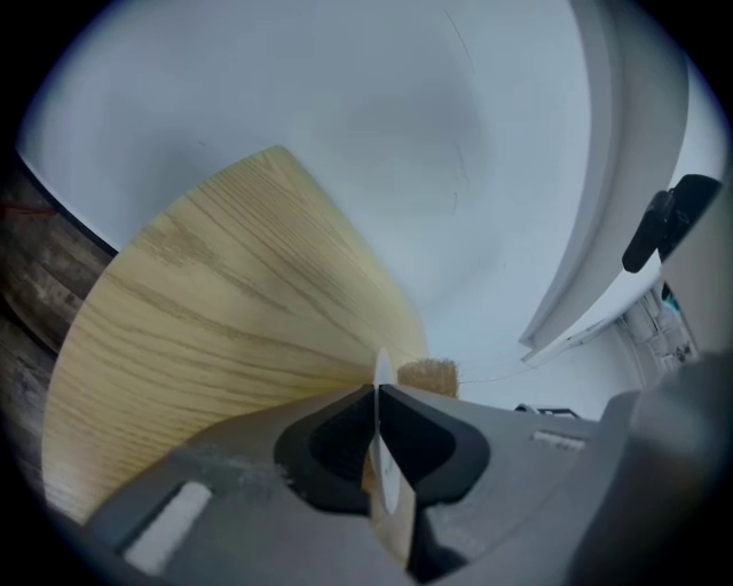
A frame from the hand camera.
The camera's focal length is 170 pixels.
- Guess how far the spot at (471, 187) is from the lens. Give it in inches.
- 10.8 inches.
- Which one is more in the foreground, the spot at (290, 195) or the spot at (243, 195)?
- The spot at (243, 195).
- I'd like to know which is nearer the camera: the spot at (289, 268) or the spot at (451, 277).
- The spot at (289, 268).
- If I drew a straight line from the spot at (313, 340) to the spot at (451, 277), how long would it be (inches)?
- 18.4 inches.
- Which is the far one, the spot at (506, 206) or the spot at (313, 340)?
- The spot at (506, 206).
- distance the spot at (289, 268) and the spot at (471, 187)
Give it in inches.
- 13.8 inches.
